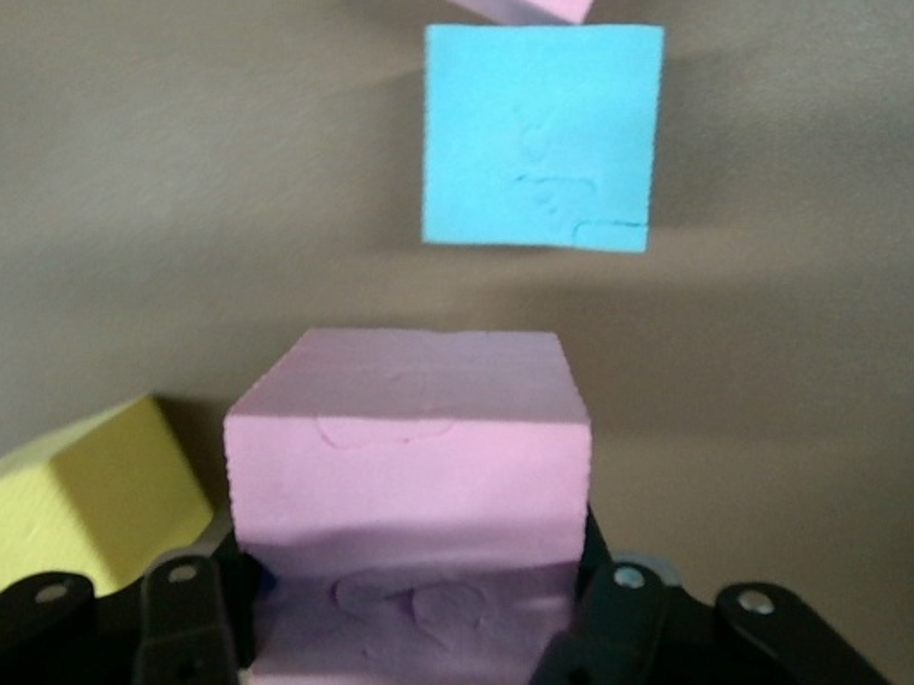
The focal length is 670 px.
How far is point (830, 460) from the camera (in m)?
0.247
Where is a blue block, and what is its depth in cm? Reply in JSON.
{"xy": [539, 112], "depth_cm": 17.7}
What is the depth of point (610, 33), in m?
0.172
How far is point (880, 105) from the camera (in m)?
0.223
